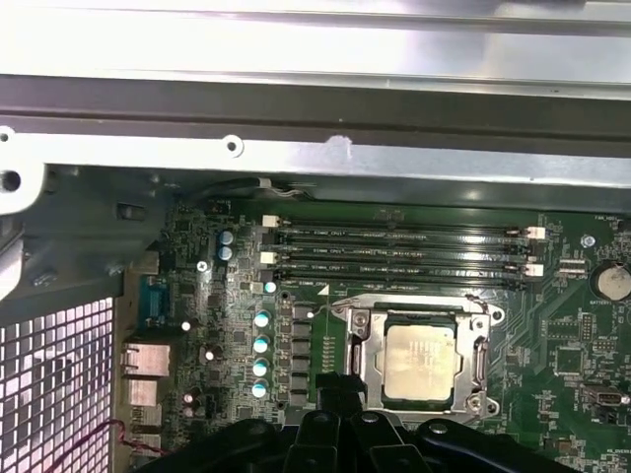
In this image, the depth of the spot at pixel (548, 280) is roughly 23.5 centimeters.
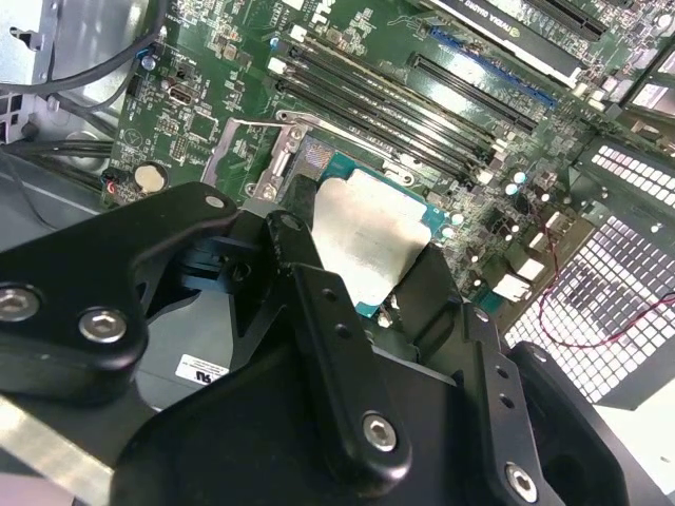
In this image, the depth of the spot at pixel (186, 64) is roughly 25.9 centimeters.
